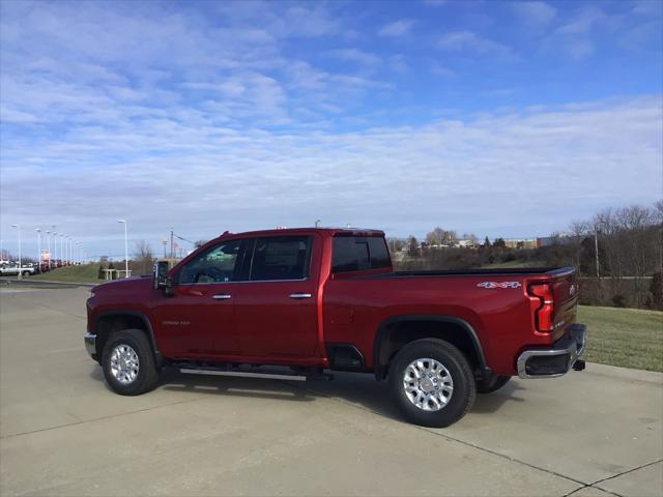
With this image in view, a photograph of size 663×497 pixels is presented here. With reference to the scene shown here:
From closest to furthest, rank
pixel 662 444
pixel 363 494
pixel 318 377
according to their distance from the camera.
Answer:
pixel 363 494
pixel 662 444
pixel 318 377

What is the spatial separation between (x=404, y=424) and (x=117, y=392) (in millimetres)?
3644

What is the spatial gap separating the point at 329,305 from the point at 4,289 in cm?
3477

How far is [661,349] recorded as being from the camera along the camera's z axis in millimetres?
10109

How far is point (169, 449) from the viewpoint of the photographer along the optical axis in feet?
17.3

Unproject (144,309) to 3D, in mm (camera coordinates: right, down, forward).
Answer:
(-2226, 721, 7301)

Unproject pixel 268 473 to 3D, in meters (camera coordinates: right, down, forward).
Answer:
(-0.48, 1.72, 4.67)

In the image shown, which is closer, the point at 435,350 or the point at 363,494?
the point at 363,494

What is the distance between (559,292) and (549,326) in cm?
45

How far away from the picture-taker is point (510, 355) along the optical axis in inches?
211

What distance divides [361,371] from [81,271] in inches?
2778

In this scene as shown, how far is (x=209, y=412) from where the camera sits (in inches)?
253

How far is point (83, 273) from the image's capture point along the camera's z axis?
68.3 meters

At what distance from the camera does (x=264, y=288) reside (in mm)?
6582

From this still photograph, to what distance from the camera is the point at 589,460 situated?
4836 millimetres

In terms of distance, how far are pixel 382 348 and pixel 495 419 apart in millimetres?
1299

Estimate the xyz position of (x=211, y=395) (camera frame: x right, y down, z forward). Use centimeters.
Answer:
(-141, 173, 722)

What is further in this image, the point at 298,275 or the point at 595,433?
the point at 298,275

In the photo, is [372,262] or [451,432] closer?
[451,432]

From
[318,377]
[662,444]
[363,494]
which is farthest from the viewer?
[318,377]

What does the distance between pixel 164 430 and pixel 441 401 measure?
104 inches

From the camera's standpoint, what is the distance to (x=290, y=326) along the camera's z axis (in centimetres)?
635

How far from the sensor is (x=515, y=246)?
209 ft
